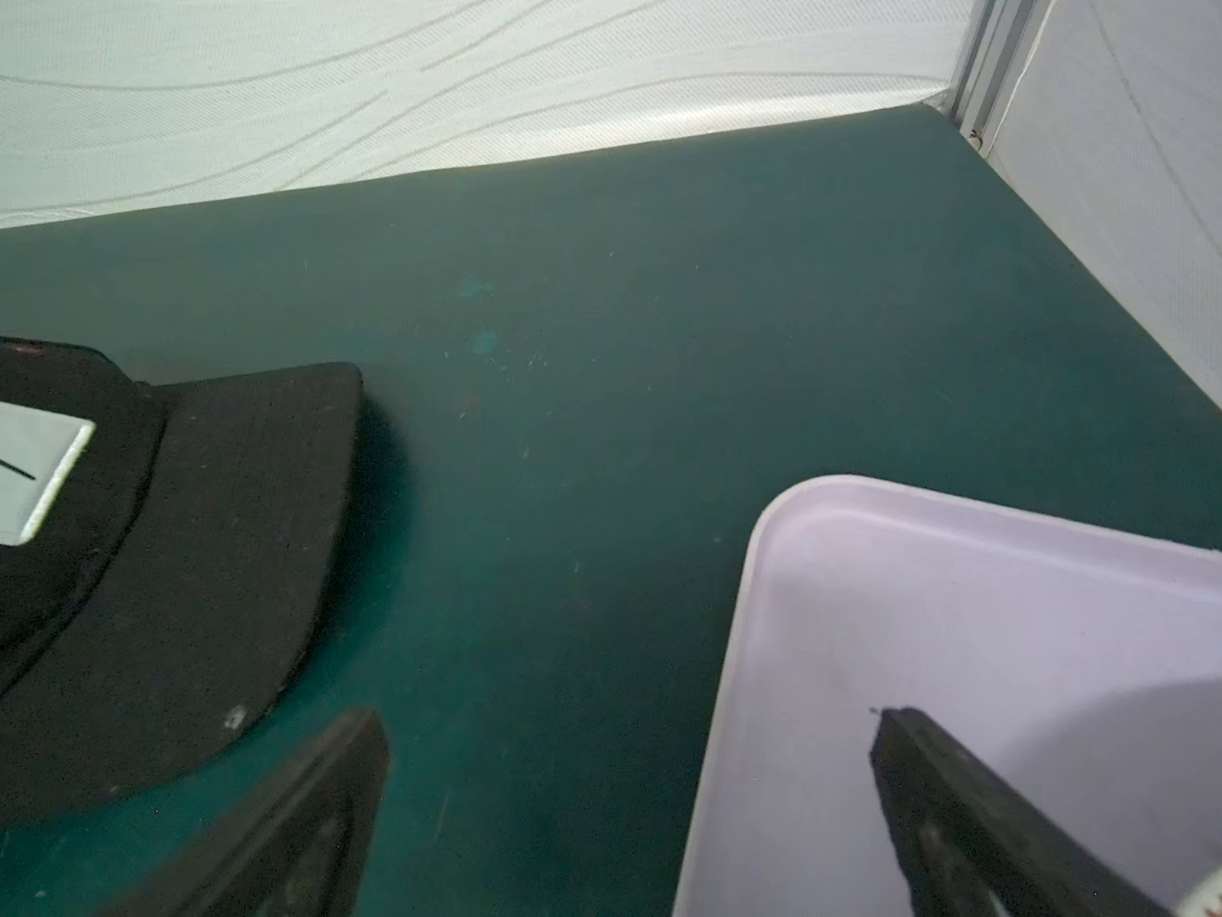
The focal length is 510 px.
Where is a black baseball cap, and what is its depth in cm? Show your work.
Pixel: (107, 523)
Edge pixels: (115, 366), (115, 798)
Apparent span = 798 - 366 = 432 px
Physical span ≈ 14.6 cm
Depth = focal length · physical span / apparent span = 510 · 14.6 / 432 = 17.2 cm
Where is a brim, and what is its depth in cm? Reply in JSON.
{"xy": [172, 660], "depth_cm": 16.8}
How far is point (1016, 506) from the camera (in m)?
0.19
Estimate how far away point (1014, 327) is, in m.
0.24
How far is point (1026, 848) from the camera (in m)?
0.06
